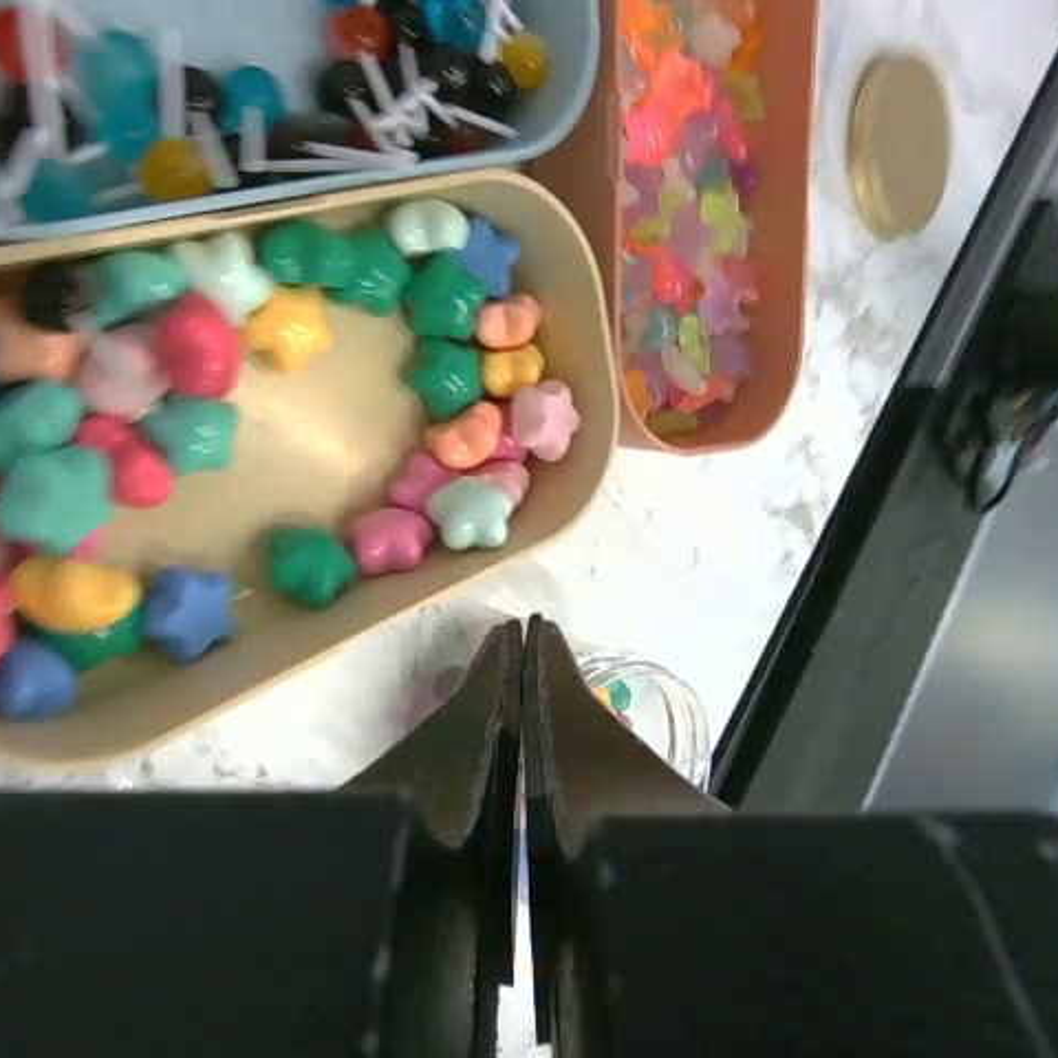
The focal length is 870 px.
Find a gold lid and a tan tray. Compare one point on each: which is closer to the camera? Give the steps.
Gold lid: pixel (900, 122), depth: about 41.1 cm
Tan tray: pixel (327, 435), depth: about 23.8 cm
Comparison: 23.8 < 41.1
Answer: tan tray
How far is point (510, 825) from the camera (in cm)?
7.8
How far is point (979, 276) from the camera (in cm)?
51.8
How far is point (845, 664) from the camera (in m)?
0.464
